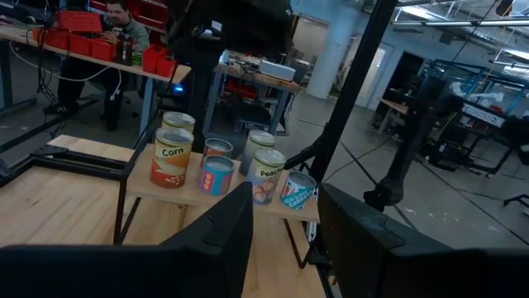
How far is the shelf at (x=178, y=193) from where the picture was taken? Roughly is fine. 0.50 m from the camera.
Estimate how far from the lens the Corn can is. Roughly is fine. The depth is 0.48 m.
From end to end, how long is the Corn can? Roughly is fine. Somewhere around 0.11 m.
